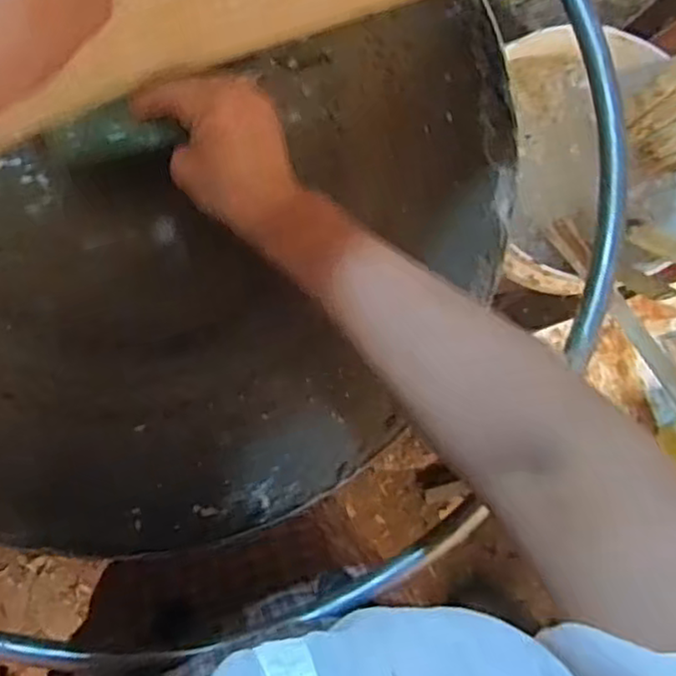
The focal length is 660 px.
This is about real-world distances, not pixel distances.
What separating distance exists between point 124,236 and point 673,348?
0.597 metres

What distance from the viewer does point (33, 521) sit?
0.476 metres

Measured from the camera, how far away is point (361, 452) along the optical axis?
0.526m

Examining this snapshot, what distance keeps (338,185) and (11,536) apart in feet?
1.211

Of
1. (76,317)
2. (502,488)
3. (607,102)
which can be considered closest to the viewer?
(502,488)

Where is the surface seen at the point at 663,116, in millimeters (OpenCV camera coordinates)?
(336, -251, 822)

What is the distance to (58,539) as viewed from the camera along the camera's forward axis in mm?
482

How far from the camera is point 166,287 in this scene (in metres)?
0.495

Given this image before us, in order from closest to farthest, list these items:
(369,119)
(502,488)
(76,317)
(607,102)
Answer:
(502,488), (76,317), (369,119), (607,102)

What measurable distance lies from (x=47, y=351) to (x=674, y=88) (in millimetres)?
717

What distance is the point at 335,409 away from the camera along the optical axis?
52.3 cm

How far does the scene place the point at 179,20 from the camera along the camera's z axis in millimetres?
353

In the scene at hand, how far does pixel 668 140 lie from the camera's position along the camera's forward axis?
32.69 inches

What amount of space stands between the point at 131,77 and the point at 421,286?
21.7 centimetres

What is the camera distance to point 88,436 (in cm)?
47.8

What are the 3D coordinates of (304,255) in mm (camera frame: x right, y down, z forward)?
(-26, -52, 405)

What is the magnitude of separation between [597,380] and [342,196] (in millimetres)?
397

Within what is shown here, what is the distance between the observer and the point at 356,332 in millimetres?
409

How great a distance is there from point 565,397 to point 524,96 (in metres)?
0.561

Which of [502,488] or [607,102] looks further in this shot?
[607,102]

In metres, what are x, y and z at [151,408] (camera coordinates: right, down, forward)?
(-0.145, 0.052, 0.489)

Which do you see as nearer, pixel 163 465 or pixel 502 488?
pixel 502 488
